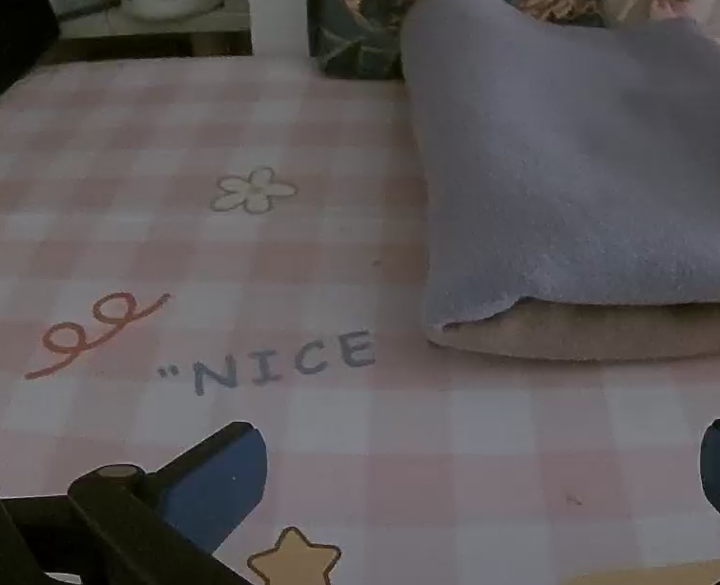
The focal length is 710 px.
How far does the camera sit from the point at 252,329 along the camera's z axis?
0.26 meters

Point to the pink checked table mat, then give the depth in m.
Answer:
(101, 219), 0.315 m

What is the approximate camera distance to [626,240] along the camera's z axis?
0.21 meters

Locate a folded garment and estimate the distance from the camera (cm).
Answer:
(637, 179), 22.8 cm

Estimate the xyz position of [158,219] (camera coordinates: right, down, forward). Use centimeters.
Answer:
(-9.2, -3.1, 31.3)

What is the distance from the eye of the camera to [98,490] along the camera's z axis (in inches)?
3.67

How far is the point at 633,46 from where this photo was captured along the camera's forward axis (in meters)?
0.33

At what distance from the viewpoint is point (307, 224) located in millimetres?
305

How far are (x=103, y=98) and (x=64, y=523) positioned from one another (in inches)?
14.71

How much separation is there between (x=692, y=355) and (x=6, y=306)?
27.0cm

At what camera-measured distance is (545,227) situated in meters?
0.21

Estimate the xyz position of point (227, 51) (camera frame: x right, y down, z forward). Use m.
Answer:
(-0.104, -0.177, 0.508)

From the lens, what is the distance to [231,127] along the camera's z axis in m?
0.37

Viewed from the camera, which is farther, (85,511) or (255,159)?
(255,159)

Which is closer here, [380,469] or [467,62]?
[380,469]

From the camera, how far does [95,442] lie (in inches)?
8.74

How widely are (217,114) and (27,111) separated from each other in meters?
0.13

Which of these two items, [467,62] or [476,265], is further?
[467,62]

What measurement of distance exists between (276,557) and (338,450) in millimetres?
41
